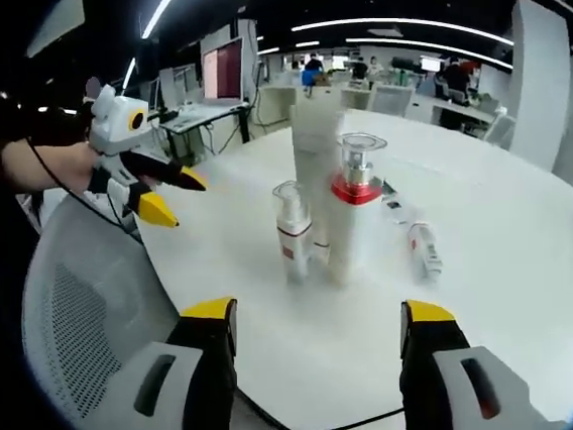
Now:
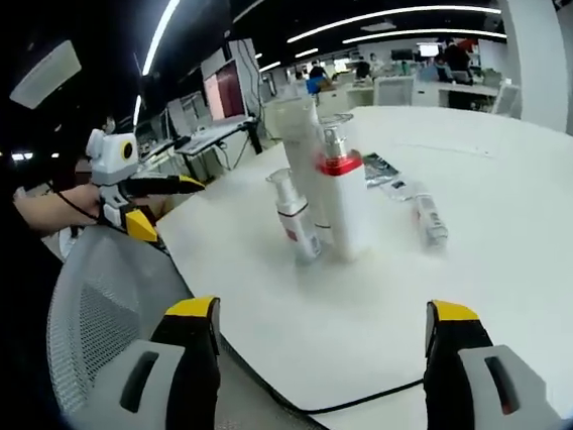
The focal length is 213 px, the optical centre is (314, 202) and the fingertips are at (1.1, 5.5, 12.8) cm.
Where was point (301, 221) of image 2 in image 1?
[302, 241]
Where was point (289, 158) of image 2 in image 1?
[297, 169]
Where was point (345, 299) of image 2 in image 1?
[338, 325]
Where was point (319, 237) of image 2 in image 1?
[314, 256]
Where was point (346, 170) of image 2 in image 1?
[366, 199]
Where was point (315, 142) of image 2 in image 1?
[335, 161]
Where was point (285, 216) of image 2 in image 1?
[286, 234]
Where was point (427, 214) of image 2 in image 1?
[424, 245]
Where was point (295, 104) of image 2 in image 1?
[315, 110]
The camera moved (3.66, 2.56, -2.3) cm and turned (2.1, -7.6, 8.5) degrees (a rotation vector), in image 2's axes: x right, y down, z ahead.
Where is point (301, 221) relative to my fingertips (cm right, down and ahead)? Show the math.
Match in image 1: (302, 241)
Lens distortion: small
With the camera's turn undone = (302, 241) rotated by (-2.1, 7.6, -8.5) degrees = (337, 249)
Disparity in x = 337 − 301 = 36 px
Pixels from centre = 337 − 314 = 23 px
Depth = (focal length × move right − pixels from centre × move ahead) ÷ disparity = (213 × 3.66 − 23 × (-2.3)) ÷ 36 = (779.58 − (-52.9)) ÷ 36 = 832.48 ÷ 36 = 23.1 cm
Right of the camera = (x − centre x) × depth ÷ focal length = (301 − 314) × 23.1 ÷ 213 = -1.4 cm
Down from the camera = (y − centre y) × depth ÷ focal length = (221 − 202) × 23.1 ÷ 213 = 2.1 cm
Offset = (right, down, depth) − fingertips = (-1.4, 2.1, 23.1) − (1.1, 5.5, 12.8) = (-2.5, -3.4, 10.3) cm
Between the fingers? no
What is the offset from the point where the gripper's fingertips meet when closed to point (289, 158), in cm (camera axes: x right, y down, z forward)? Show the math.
Match in image 1: (297, 169)
Lens distortion: small
With the camera's turn undone = (297, 169) rotated by (-2.1, 7.6, -8.5) degrees = (321, 178)
Disparity in x = 321 − 289 = 32 px
Pixels from centre = 321 − 314 = 7 px
Depth = (focal length × move right − pixels from centre × move ahead) ÷ disparity = (213 × 3.66 − 7 × (-2.3)) ÷ 32 = (779.58 − (-16.1)) ÷ 32 = 795.68 ÷ 32 = 24.9 cm
Right of the camera ≈ -3.1 cm
Down from the camera ≈ -5.2 cm
Offset = (right, down, depth) − fingertips = (-3.1, -5.2, 24.9) − (1.1, 5.5, 12.8) = (-4.2, -10.7, 12.1) cm
Between the fingers? no
